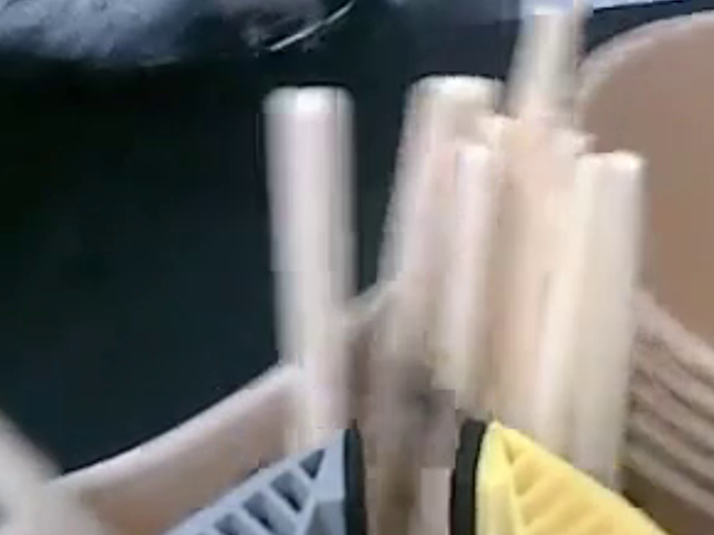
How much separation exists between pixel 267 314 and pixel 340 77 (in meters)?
0.123

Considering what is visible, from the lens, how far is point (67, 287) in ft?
1.117

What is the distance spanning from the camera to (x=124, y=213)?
364 millimetres

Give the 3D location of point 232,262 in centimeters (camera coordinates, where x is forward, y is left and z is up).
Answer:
(35.3, 3.9, 0.2)

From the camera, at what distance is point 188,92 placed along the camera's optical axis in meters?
0.412

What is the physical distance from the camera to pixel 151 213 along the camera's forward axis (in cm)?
36.5

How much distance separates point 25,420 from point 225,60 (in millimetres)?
173

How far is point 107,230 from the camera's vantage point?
35.8 cm

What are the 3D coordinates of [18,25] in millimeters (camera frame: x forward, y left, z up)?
(395, 117, 83)

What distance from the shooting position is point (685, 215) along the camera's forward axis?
18.0 cm

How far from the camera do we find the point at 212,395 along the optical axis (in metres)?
0.316

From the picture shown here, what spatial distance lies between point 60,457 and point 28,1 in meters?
0.176

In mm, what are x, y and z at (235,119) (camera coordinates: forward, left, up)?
(401, 43, 53)

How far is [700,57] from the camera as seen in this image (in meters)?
0.164

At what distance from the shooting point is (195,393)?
316 mm
